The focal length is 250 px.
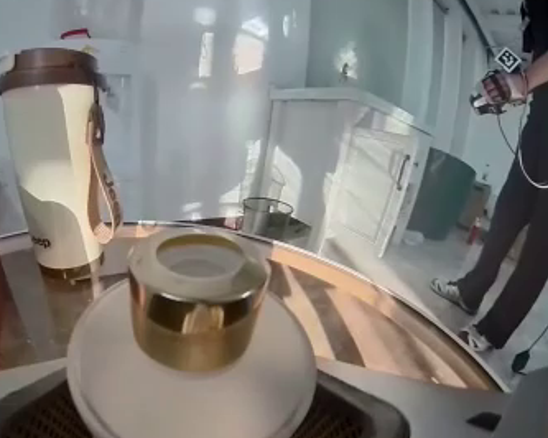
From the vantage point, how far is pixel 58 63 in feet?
0.361

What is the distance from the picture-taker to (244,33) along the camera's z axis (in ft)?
3.613

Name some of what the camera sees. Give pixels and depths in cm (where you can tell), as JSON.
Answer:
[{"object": "frosted white container", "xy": [190, 386]}, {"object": "cream tumbler", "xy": [56, 177], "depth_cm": 13.3}]

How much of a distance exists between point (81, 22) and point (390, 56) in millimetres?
2384

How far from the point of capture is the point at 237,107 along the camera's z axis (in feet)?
3.982

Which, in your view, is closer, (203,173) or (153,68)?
(153,68)

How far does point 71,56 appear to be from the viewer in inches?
4.59

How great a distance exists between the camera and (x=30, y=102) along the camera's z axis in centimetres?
10.6

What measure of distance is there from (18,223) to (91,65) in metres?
1.131

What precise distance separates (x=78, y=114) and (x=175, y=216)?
1.148 m

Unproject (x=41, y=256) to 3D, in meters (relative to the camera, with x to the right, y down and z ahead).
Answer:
(-0.196, 0.031, 0.150)

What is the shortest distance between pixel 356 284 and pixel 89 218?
0.918ft

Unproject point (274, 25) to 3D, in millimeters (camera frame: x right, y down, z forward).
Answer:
(66, -1016, 1183)

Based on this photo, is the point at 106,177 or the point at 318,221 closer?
the point at 106,177

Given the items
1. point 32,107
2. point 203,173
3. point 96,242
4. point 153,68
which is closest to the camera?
point 32,107

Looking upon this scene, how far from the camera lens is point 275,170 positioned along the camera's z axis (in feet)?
4.524

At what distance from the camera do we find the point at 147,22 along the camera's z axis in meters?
0.810

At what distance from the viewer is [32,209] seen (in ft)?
0.436
